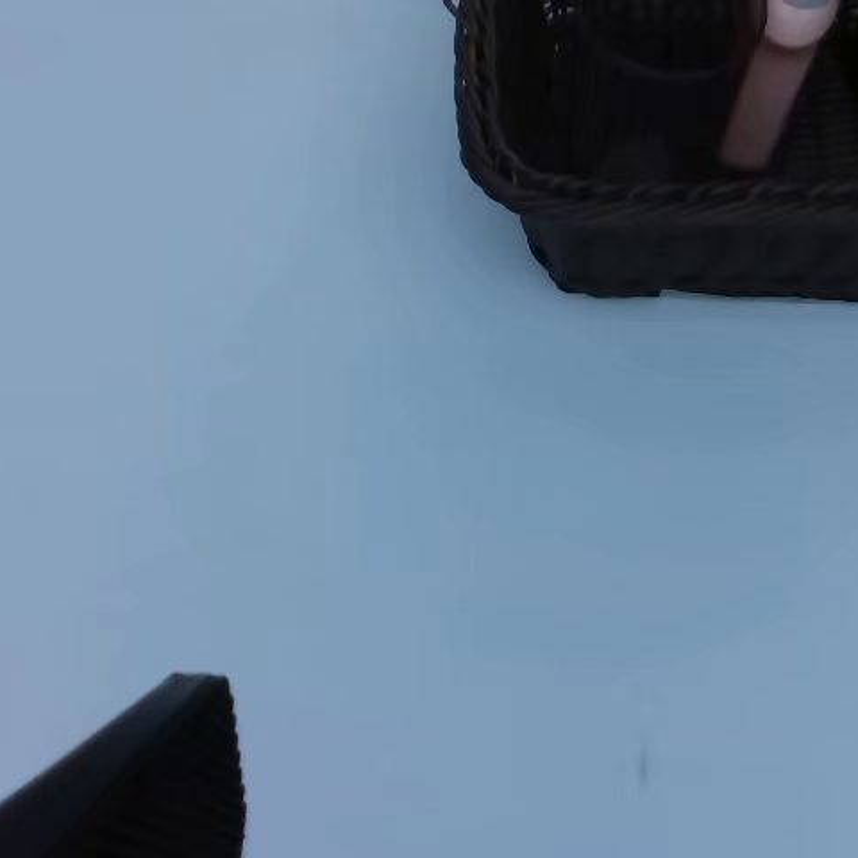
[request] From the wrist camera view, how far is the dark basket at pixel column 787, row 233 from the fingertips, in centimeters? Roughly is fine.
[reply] Approx. 27 centimeters.
